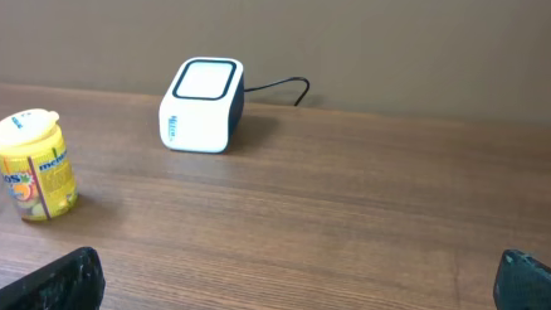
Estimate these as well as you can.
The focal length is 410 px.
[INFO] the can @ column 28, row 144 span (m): 0.105
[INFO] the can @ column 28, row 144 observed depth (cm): 36.2
